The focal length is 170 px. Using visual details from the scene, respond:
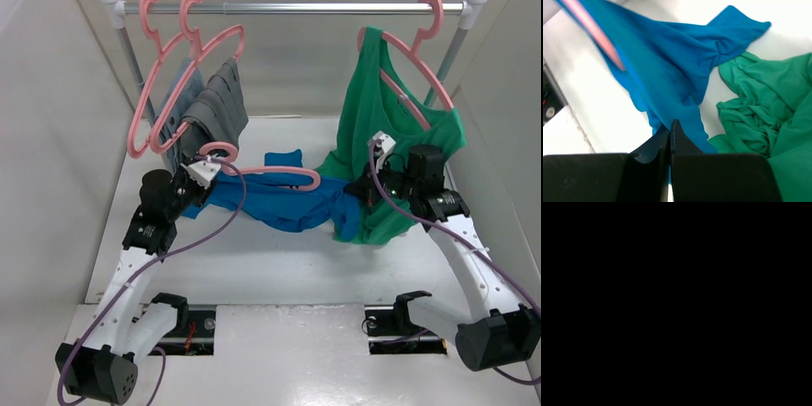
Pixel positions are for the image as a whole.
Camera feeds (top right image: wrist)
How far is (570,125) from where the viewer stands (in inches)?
18.42

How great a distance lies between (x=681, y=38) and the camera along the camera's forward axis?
0.348 metres

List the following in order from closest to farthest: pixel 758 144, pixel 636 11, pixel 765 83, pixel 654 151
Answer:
pixel 654 151
pixel 758 144
pixel 765 83
pixel 636 11

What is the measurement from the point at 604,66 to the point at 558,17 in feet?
1.096

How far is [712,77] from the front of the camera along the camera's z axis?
0.404 metres

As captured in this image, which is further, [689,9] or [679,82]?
[689,9]

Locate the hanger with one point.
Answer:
(593,33)

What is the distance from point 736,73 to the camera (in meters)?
0.379

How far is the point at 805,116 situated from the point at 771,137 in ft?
0.213

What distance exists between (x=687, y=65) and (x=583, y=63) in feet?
1.177

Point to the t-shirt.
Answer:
[669,63]

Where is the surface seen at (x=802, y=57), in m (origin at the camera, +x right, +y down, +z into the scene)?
(0.273, -0.098, 0.361)

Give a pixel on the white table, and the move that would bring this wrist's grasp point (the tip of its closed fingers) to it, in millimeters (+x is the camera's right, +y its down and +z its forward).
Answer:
(606, 97), offset (-196, -34, 315)

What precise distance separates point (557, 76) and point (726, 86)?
53.1cm

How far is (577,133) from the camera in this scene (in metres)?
0.455

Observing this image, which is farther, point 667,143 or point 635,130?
point 635,130

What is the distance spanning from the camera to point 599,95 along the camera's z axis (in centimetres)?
47.2

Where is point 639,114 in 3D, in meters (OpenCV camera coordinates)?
(-0.098, 0.030, 0.425)

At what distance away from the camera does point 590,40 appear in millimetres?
538

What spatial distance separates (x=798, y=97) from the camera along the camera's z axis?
0.333 metres
